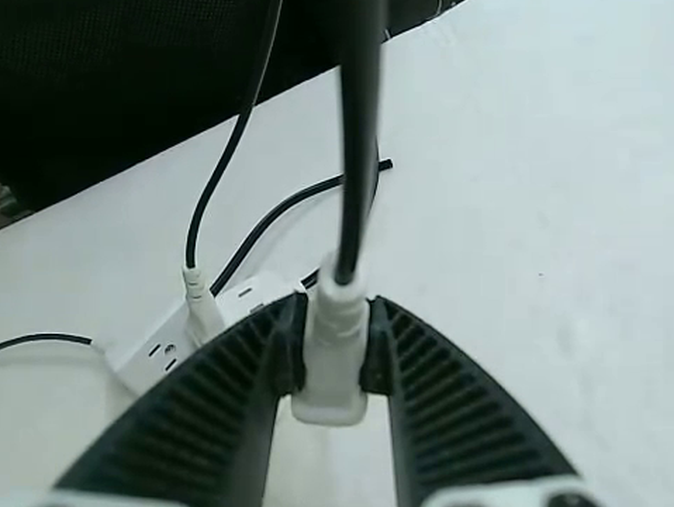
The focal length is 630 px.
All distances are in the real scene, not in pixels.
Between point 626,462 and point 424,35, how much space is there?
29.9 cm

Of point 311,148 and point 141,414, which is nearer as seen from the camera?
point 141,414

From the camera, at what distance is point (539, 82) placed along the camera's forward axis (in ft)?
1.11

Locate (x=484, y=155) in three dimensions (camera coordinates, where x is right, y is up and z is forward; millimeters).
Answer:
(76, 50, 322)

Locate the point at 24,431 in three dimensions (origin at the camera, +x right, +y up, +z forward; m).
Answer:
(-0.160, -0.091, 0.338)

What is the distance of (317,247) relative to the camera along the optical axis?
13.00 inches

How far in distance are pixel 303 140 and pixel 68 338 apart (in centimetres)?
17.9

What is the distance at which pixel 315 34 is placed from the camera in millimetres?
657

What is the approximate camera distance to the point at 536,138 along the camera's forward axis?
314mm

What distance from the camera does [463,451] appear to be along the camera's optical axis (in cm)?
9.1

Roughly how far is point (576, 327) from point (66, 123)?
22.59 inches

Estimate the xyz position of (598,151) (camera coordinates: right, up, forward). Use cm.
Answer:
(12.3, 4.8, 29.2)

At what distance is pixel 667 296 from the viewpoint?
23.6 cm

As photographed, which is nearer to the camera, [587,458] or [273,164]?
[587,458]

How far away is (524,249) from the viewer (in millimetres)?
276

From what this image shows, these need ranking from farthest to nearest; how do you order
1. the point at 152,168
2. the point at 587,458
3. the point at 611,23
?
the point at 152,168, the point at 611,23, the point at 587,458

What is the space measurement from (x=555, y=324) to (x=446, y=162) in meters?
0.12

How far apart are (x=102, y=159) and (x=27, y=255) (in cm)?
28.1

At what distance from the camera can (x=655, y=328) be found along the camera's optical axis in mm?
231

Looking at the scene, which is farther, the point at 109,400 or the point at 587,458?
the point at 109,400

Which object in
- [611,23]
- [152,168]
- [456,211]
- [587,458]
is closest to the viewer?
[587,458]

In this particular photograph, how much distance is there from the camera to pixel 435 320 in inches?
10.72
